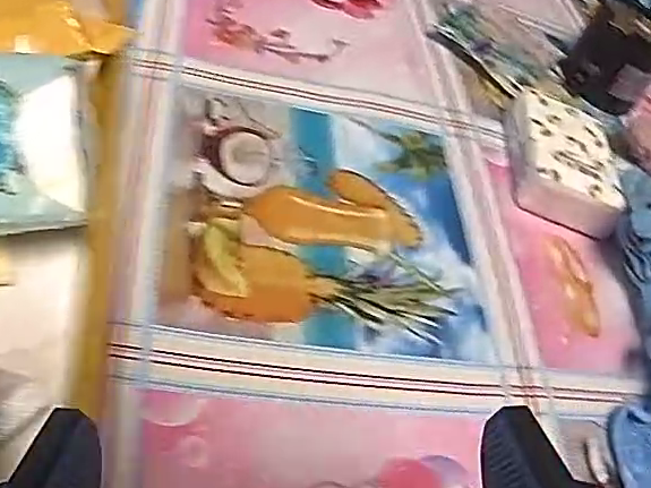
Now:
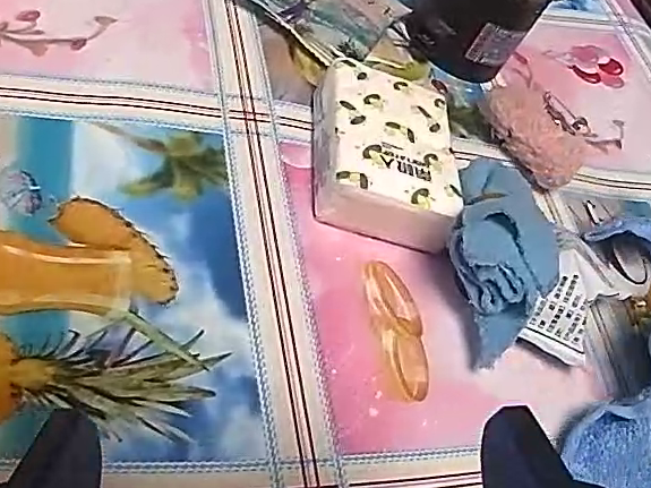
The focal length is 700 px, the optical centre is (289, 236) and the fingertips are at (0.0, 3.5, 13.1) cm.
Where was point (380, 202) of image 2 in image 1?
[567, 193]
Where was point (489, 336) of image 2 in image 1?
[648, 296]
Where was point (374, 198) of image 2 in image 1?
[563, 189]
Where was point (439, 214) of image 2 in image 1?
[609, 206]
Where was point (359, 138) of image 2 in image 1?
[548, 146]
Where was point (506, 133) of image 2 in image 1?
[645, 153]
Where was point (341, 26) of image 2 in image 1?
[517, 63]
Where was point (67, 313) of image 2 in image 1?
[345, 248]
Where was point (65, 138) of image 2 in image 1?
[325, 126]
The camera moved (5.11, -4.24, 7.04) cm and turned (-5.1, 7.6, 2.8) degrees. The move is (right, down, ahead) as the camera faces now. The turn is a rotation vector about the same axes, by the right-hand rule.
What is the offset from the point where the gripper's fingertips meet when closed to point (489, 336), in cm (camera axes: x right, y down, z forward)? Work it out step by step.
Same point in image 1: (648, 296)
Lens distortion: large, but it mostly cancels out here
Corrected for the turn = (648, 296) rotated by (5.1, -7.6, -2.8) degrees = (538, 218)
Shift in y = 218 - 336 = -118 px
Pixels from centre = 218 - 236 = -18 px
Depth = (focal length * move down - pixels from centre * move ahead) / shift = (700 * (-4.24) - (-18) * 7.04) / (-118) = (-2968 - (-126.72)) / (-118) = -2841.28 / (-118) = 24.1 cm
Right of the camera ~ 7.2 cm
Down from the camera ~ 3.6 cm
Offset = (right, down, depth) - fingertips = (7.2, 3.6, 24.1) - (0.0, 3.5, 13.1) = (7.2, 0.1, 11.0) cm
If I closed now, would that point be between the fingertips? no
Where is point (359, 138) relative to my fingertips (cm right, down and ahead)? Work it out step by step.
Same point in image 1: (548, 146)
Lens distortion: too large to triangulate
Estimated depth ~ 25.3 cm
Right of the camera = (x - centre x) * depth / focal length = (359 - 289) * 25.3 / 700 = 2.5 cm
Down from the camera = (y - centre y) * depth / focal length = (138 - 236) * 25.3 / 700 = -3.5 cm
Offset = (right, down, depth) - fingertips = (2.5, -3.5, 25.3) - (0.0, 3.5, 13.1) = (2.5, -7.0, 12.2) cm
If I closed now, would that point be between the fingertips? no
